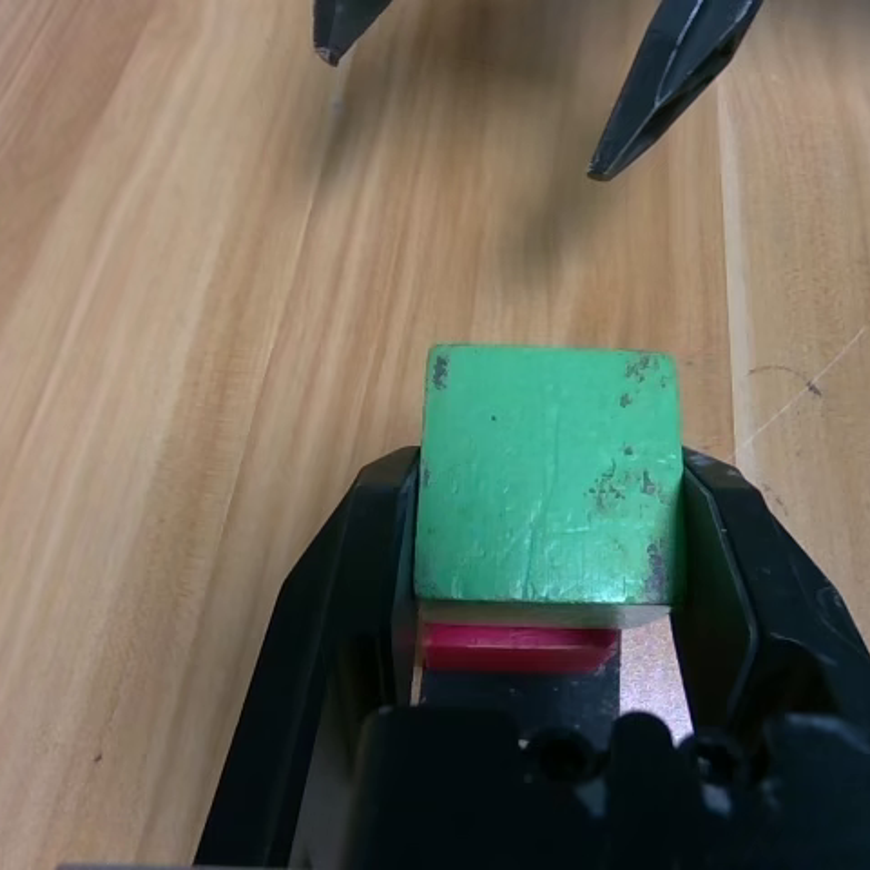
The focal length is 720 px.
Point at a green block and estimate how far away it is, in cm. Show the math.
Position in the image: (546, 477)
Edges: (421, 471), (680, 481)
Size in pixels = √((680 − 421)² + (481 − 471)²) = 259 px
Physical size ≈ 3.9 cm
Distance = focal length × physical size / size in pixels = 720 × 3.9 / 259 = 10.8 cm
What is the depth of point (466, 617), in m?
0.121
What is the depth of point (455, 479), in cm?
10.7
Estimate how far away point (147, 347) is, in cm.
21.0
